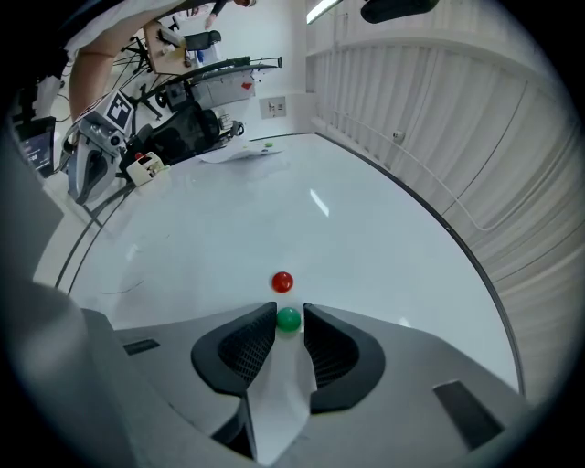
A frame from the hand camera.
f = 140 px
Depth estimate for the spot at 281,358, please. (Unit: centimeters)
~8.5 centimeters

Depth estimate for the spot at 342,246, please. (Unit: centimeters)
~15.0 centimeters

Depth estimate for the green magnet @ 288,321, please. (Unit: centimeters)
~9.7 centimeters

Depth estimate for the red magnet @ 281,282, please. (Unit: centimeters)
~12.1 centimeters

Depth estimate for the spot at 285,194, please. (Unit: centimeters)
~22.6 centimeters

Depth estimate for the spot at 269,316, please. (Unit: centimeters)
~8.8 centimeters

